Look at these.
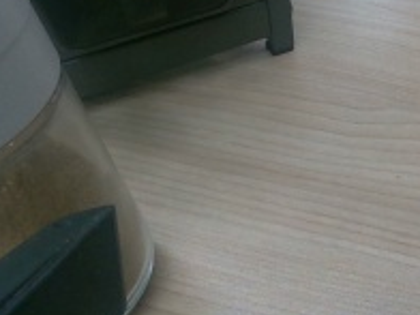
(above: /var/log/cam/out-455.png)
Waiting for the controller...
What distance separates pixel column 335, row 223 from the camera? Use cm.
Pixel column 335, row 223 sits about 11.2 centimeters away.
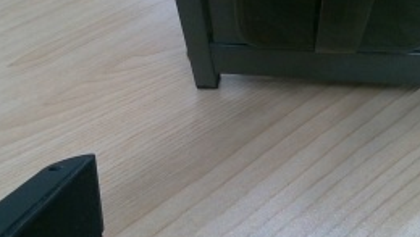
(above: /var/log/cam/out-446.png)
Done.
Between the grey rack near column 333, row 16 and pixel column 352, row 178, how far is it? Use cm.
7.0 centimeters or so.
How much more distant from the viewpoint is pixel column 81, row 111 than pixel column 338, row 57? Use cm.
Pixel column 81, row 111 sits 3.6 centimeters further back.
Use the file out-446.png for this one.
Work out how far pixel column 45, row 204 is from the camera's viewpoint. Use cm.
Pixel column 45, row 204 sits about 7.0 centimeters away.
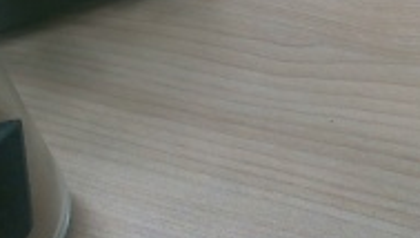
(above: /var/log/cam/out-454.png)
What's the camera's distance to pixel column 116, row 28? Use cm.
Roughly 15.2 centimeters.
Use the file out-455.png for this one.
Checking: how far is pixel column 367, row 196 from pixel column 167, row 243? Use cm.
About 5.2 centimeters apart.
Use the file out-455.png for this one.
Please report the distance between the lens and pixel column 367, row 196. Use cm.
Somewhere near 11.5 centimeters.
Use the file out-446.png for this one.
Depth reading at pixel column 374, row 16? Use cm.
13.4 centimeters from the camera.
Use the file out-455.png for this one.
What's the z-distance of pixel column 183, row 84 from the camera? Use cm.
Roughly 16.7 centimeters from the viewpoint.
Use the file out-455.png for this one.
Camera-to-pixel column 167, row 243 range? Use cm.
The depth is 11.9 centimeters.
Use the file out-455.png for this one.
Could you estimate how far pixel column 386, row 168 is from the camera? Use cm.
12.1 centimeters, roughly.
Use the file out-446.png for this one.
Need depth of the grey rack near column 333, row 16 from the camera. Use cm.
11.5 centimeters, roughly.
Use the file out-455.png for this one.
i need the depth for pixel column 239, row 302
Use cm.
10.3 centimeters from the camera.
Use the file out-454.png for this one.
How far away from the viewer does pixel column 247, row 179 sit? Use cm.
About 11.2 centimeters from the camera.
